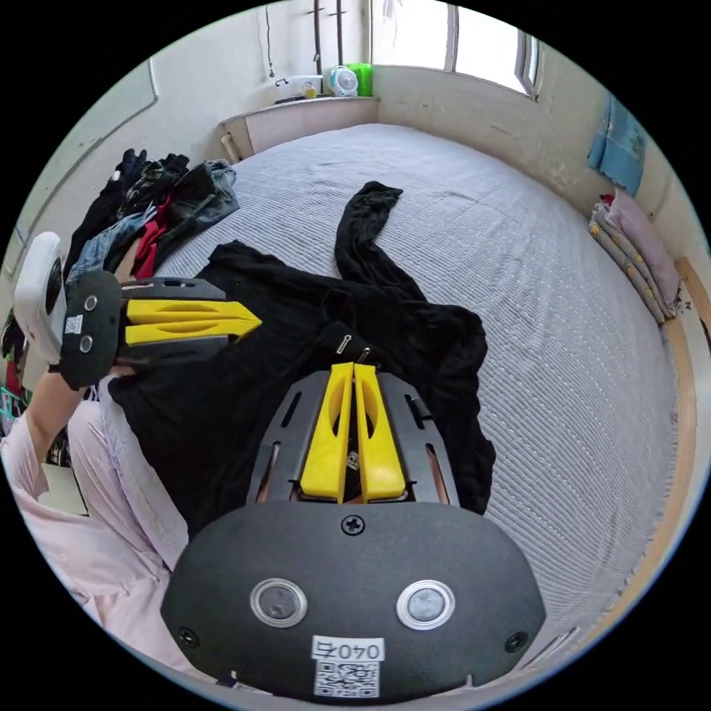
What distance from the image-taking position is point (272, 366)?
0.248m

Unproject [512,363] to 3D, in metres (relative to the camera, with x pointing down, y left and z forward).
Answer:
(0.001, -0.232, 0.256)

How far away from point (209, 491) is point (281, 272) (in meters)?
0.325

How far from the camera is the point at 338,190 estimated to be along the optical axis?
1.425 ft

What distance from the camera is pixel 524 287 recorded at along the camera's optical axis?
1.013ft

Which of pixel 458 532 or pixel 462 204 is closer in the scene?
pixel 458 532

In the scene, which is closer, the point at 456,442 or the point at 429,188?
the point at 456,442

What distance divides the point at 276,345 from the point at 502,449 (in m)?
0.325

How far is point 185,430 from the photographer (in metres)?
0.215

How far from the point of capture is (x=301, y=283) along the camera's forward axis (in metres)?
0.279

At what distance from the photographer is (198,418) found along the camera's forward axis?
0.222 meters

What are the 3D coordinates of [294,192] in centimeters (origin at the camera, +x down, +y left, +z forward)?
(-47.2, 17.3, 44.2)

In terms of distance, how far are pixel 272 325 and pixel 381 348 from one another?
0.152 meters

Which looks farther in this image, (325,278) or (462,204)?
(462,204)

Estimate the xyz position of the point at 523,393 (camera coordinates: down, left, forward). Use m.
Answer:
(0.044, -0.240, 0.238)

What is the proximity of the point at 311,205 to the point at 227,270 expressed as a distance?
0.262m

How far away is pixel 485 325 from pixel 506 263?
19.6cm

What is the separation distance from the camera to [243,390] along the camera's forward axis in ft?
0.778

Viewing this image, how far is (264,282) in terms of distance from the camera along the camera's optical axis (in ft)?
0.968

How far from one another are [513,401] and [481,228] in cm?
40.1

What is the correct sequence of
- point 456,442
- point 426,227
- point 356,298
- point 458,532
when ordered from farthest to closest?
point 426,227 → point 356,298 → point 456,442 → point 458,532

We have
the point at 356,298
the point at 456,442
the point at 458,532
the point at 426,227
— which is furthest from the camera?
the point at 426,227

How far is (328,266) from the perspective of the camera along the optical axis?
0.320 metres
